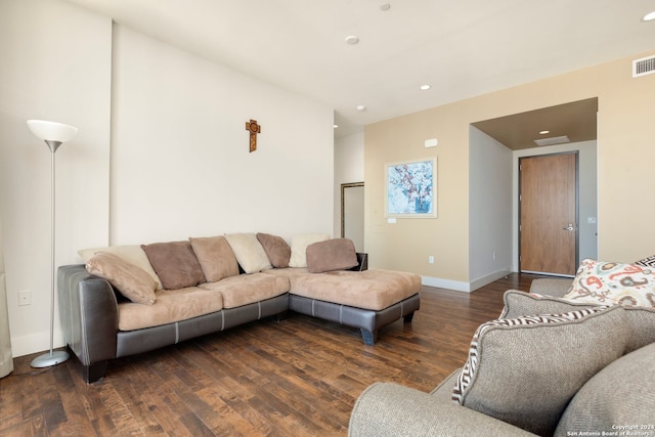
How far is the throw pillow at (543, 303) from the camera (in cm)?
99.3
